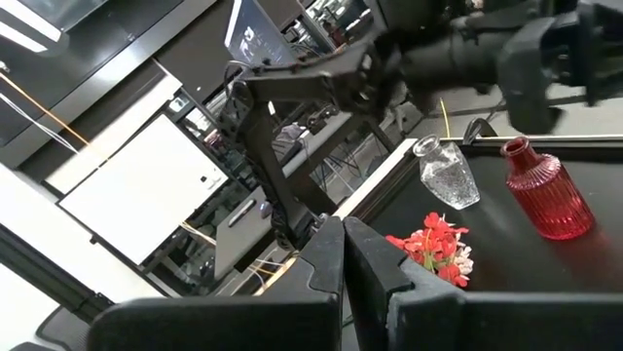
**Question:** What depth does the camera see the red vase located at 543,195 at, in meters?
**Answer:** 0.344

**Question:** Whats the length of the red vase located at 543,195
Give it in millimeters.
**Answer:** 133

